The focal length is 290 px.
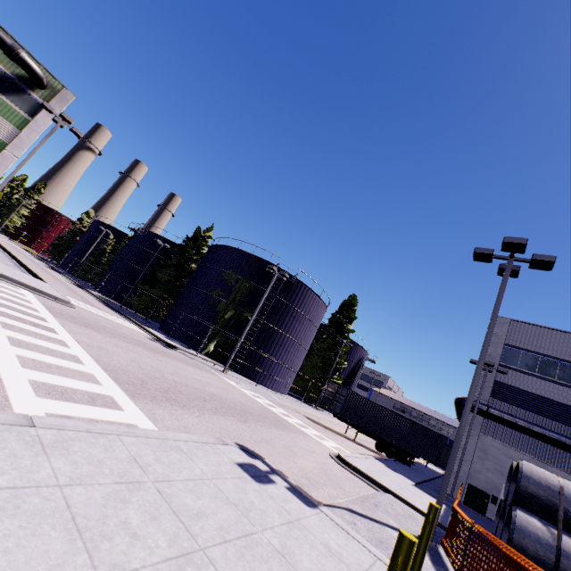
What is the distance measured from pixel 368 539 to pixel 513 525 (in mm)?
8218

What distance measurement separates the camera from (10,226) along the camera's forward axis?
237 ft

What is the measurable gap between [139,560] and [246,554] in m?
1.47

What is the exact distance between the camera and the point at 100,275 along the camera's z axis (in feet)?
174

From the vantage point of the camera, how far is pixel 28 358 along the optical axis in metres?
6.84

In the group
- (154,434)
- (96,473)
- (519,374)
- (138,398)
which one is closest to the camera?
(96,473)

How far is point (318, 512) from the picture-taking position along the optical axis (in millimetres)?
6027

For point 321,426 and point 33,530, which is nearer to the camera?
point 33,530

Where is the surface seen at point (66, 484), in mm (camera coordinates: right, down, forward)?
(-2489, 2266, 3244)

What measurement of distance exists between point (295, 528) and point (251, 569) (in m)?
1.75

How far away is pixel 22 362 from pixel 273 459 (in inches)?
280

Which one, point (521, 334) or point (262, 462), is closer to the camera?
point (262, 462)

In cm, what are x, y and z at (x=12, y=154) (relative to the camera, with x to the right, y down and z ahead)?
(-2249, -1075, 2348)

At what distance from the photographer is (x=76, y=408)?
5680 millimetres

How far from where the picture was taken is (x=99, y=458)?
4.02m

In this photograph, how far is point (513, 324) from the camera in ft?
80.8

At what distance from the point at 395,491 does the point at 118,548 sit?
1289cm

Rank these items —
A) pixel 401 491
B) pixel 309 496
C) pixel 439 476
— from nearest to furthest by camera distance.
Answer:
pixel 309 496
pixel 401 491
pixel 439 476

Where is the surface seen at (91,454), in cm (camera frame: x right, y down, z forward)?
(-272, 237, 401)

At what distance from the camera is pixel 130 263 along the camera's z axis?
4497cm

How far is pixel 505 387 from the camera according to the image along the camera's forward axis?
22859mm

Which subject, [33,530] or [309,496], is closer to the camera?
[33,530]

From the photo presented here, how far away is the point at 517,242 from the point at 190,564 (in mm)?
12186
